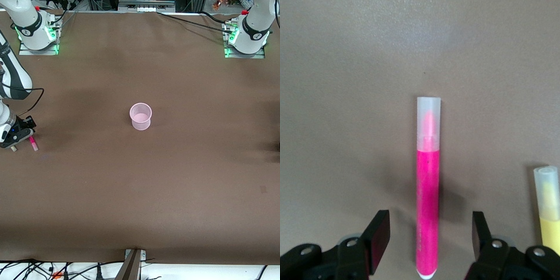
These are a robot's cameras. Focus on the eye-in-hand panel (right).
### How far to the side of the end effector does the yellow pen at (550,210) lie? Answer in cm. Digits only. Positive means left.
-8.1

